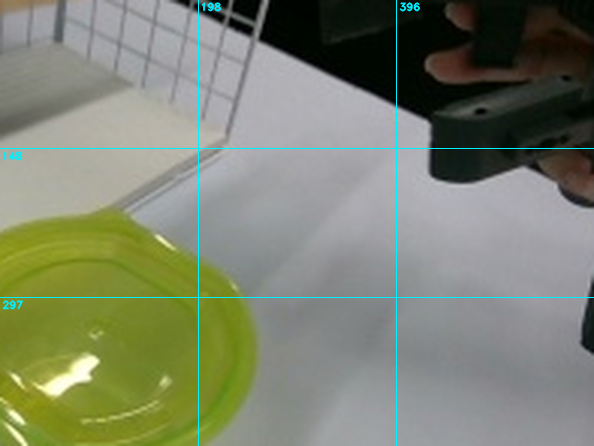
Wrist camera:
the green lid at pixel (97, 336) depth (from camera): 209 mm
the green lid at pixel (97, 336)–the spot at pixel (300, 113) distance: 333 mm
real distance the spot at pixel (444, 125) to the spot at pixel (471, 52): 112 mm
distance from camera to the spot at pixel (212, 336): 224 mm
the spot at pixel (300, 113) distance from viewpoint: 512 mm
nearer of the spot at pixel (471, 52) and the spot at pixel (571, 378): The spot at pixel (471, 52)
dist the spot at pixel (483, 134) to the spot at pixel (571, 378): 228 mm
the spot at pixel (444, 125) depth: 180 mm
